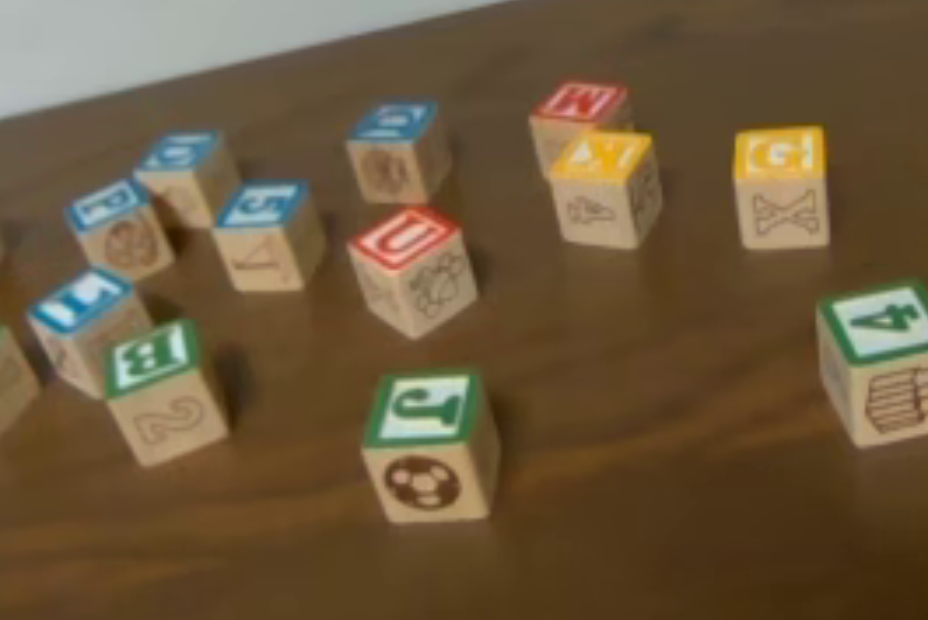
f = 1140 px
In terms of width, is the wooden block at pixel (x=411, y=257) larger than 3.3 in? (Y/N)

N

Would a finger opening of 0.5 in be too small for the pale pineapple block at pixel (x=162, y=394)? (Y/N)

Y

Where is the wooden block at pixel (x=411, y=257) relative to the pale pineapple block at pixel (x=162, y=394) in the image, left or right?

right

With respect to the image's vertical axis, is the pale pineapple block at pixel (x=162, y=394) displaced down or up from the wooden block at pixel (x=411, y=257)?

down

